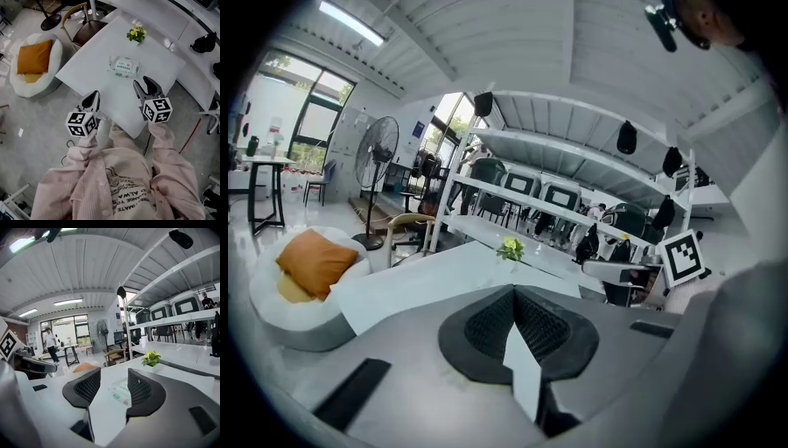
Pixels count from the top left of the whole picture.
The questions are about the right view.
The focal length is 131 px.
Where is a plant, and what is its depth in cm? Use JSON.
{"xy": [510, 249], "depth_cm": 54.1}
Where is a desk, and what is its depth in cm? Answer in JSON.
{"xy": [421, 276], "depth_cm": 33.6}
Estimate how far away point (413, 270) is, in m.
0.348
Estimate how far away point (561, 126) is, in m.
1.109
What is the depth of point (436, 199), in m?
1.605
